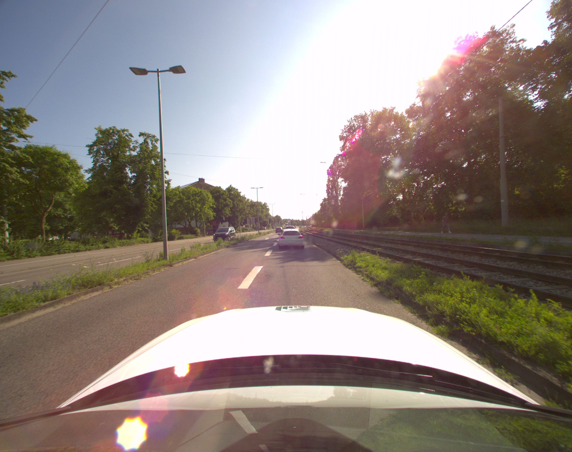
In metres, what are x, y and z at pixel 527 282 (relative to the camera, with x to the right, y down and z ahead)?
(5.40, 1.30, 4.86)

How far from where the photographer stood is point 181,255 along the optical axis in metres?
10.5

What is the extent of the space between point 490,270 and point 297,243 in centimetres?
940

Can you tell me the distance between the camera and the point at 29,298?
4207mm

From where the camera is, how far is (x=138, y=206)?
25.1 meters

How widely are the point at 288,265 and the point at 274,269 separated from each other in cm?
81

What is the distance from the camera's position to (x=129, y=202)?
23.1m

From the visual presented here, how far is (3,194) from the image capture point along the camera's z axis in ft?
45.6

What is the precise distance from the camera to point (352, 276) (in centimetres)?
648

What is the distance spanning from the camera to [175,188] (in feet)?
120

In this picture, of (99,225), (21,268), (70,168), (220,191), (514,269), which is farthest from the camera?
(220,191)

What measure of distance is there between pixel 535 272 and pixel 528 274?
19cm

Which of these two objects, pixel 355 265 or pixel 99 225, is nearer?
pixel 355 265

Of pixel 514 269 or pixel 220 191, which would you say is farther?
pixel 220 191

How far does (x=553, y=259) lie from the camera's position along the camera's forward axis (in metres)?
7.04

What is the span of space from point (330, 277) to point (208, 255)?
846 cm

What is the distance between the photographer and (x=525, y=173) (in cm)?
2218

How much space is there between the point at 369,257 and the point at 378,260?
755 mm

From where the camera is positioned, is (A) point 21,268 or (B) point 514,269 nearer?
(B) point 514,269

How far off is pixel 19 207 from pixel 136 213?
401 inches

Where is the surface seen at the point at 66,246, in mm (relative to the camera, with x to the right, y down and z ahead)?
(-17796, 1707, 17082)

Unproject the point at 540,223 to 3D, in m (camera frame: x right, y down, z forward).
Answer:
(16.45, -0.06, 14.08)

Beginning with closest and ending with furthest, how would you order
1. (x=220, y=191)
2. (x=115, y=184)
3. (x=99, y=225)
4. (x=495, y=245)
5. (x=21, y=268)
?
1. (x=495, y=245)
2. (x=21, y=268)
3. (x=115, y=184)
4. (x=99, y=225)
5. (x=220, y=191)
